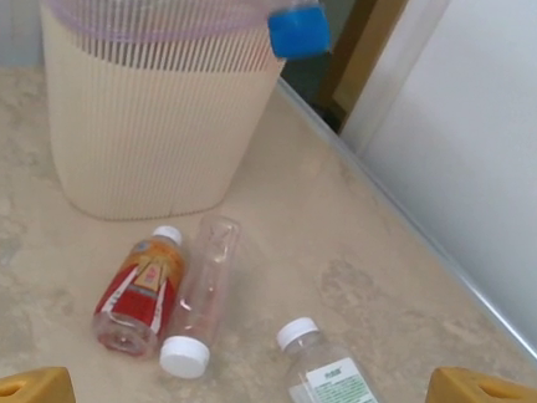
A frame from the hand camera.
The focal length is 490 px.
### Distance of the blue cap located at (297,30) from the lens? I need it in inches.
Somewhere near 9.5 in.

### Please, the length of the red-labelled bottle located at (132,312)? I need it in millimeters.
Roughly 133 mm at its longest.

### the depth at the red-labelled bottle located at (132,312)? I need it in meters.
The red-labelled bottle located at (132,312) sits about 0.401 m away.

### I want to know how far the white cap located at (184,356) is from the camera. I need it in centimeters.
I'd estimate 39.8 cm.

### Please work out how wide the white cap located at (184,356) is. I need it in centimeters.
4.0 cm wide.

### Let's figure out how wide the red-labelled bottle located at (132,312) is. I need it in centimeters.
Best guess: 5.6 cm.

